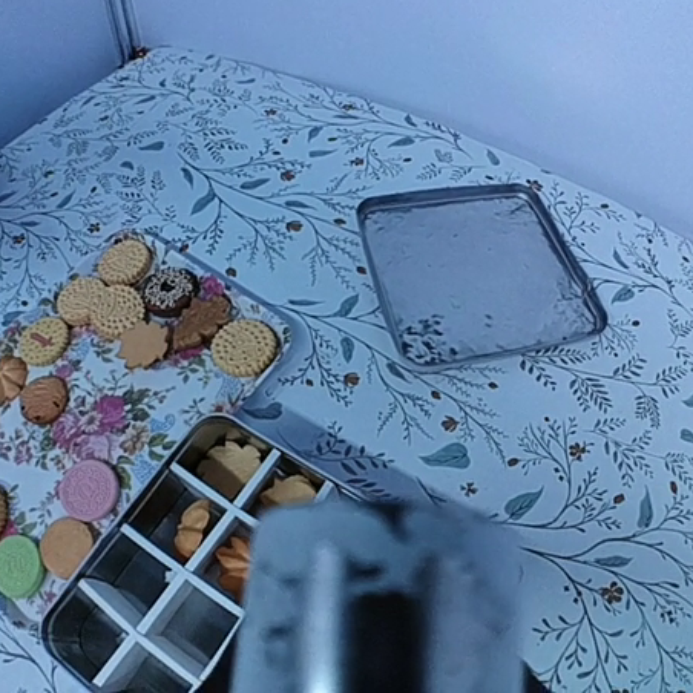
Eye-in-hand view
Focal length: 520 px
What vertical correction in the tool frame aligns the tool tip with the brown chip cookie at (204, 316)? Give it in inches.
2.9 inches down
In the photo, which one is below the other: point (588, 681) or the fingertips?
point (588, 681)
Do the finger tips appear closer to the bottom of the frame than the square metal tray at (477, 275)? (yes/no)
yes
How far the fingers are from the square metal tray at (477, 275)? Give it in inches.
14.4 inches
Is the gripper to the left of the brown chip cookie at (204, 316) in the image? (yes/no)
no
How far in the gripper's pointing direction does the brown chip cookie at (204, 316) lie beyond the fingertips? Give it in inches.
11.5 inches
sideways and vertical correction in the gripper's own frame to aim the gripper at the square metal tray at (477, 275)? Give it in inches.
3.9 inches to the right / 2.5 inches down
